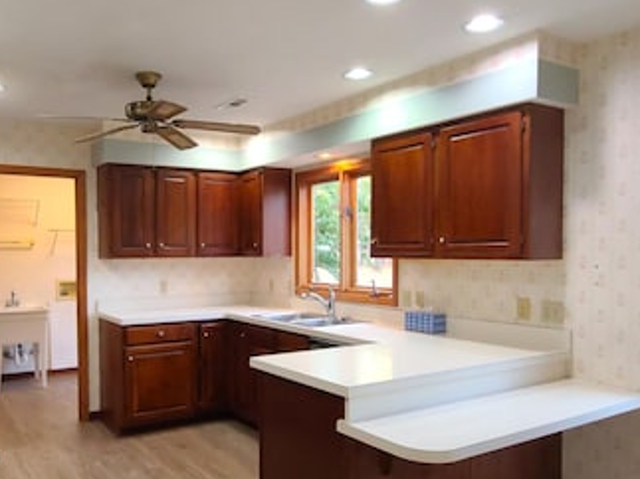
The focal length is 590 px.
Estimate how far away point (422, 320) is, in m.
3.489
